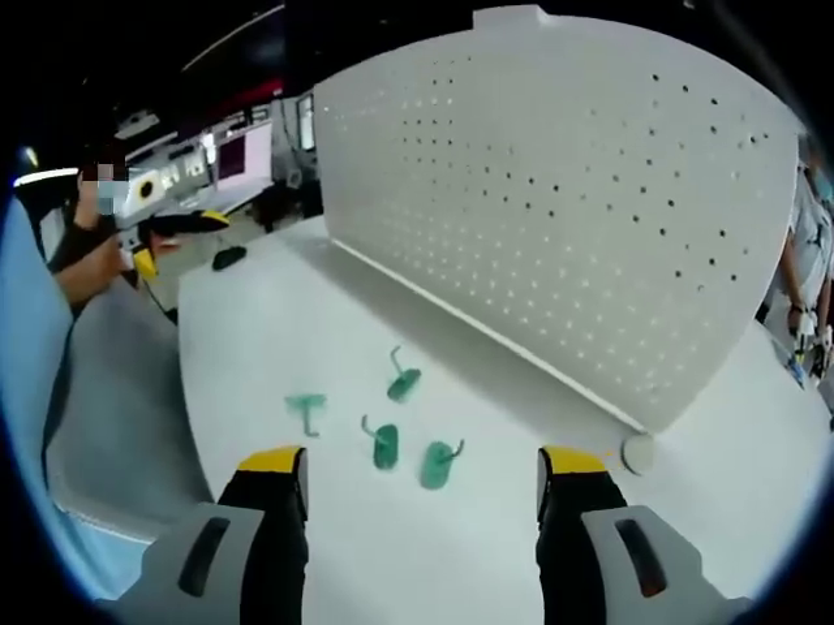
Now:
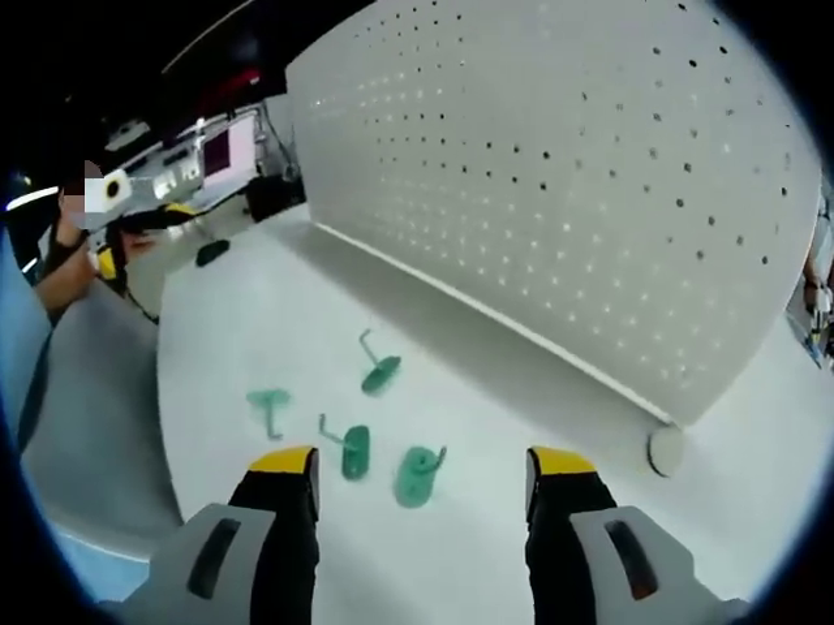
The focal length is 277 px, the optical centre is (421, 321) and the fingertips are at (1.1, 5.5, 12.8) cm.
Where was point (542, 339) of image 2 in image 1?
[537, 359]
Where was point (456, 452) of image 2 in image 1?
[469, 446]
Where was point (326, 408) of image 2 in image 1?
[360, 410]
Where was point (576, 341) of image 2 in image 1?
[565, 363]
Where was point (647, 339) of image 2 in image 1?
[622, 362]
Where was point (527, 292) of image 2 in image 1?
[526, 320]
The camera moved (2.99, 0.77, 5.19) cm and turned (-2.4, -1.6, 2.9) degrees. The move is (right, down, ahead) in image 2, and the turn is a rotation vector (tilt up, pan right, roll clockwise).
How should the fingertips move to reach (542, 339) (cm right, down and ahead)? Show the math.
Same point in image 1: (537, 359)
Lens distortion: small
Corrected for the turn = (537, 359) rotated by (2.4, 1.6, -2.9) degrees = (547, 341)
Shift in x = 547 - 542 = 5 px, too small to triangulate
Estimated depth ~ 26.0 cm
Right of the camera ~ 12.3 cm
Down from the camera ~ 1.8 cm
Offset = (right, down, depth) - fingertips = (12.3, 1.8, 26.0) - (1.1, 5.5, 12.8) = (11.2, -3.7, 13.2) cm
Between the fingers? no
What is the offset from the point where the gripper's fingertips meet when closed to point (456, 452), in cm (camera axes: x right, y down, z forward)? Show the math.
Same point in image 1: (469, 446)
Lens distortion: too large to triangulate
Estimated depth ~ 19.0 cm
Right of the camera ~ 2.6 cm
Down from the camera ~ 9.8 cm
Offset = (right, down, depth) - fingertips = (2.6, 9.8, 19.0) - (1.1, 5.5, 12.8) = (1.5, 4.3, 6.2) cm
Between the fingers? no
